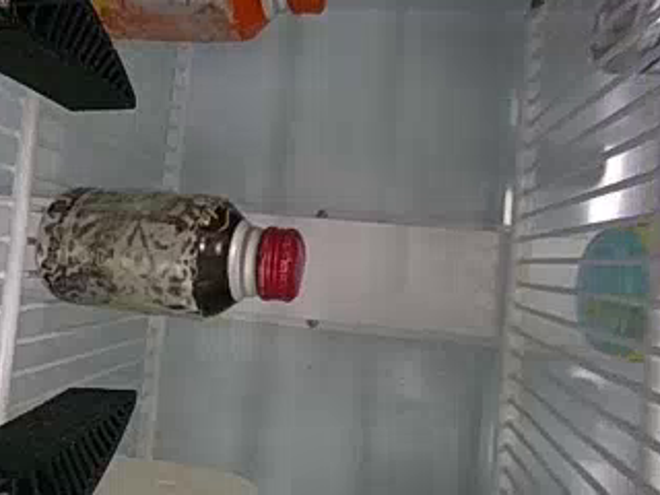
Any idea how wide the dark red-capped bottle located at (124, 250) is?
around 5.9 centimetres
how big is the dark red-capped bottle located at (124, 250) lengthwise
around 12.9 centimetres
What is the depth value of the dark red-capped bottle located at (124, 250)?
around 20.9 centimetres
